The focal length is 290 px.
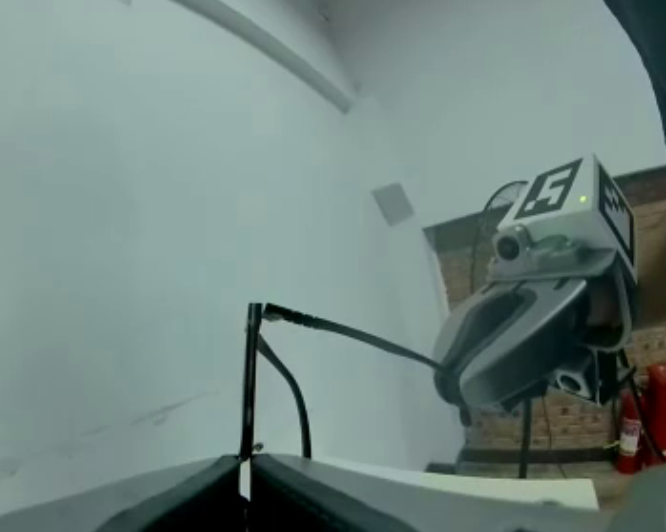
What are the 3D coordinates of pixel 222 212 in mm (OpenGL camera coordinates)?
(-227, 120, -583)

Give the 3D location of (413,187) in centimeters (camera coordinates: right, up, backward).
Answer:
(42.6, 41.0, -158.4)

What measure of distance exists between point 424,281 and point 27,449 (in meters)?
1.608

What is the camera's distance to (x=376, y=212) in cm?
150.4

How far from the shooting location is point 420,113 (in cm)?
157.6

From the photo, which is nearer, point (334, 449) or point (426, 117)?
point (334, 449)

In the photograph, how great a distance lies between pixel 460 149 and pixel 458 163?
7.2 centimetres

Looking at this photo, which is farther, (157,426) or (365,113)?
(365,113)

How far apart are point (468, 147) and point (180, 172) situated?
1448 millimetres

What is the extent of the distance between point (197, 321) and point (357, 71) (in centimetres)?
184.8

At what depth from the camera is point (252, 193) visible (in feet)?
2.265

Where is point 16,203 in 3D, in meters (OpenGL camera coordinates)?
(-0.406, 0.110, -0.238)

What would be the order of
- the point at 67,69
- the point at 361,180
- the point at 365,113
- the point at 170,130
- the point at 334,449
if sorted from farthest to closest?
1. the point at 365,113
2. the point at 361,180
3. the point at 334,449
4. the point at 170,130
5. the point at 67,69

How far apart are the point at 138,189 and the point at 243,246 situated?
254 millimetres

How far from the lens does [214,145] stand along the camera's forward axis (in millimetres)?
617

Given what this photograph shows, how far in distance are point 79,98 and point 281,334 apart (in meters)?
0.635

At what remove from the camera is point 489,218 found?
5.002ft

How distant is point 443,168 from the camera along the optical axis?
1.532m

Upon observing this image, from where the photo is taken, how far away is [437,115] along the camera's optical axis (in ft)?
5.062

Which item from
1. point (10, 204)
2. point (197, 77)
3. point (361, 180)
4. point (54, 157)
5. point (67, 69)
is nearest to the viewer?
point (10, 204)

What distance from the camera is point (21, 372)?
7.77 inches

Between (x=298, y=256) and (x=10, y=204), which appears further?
(x=298, y=256)

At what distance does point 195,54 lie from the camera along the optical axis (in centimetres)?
65.3
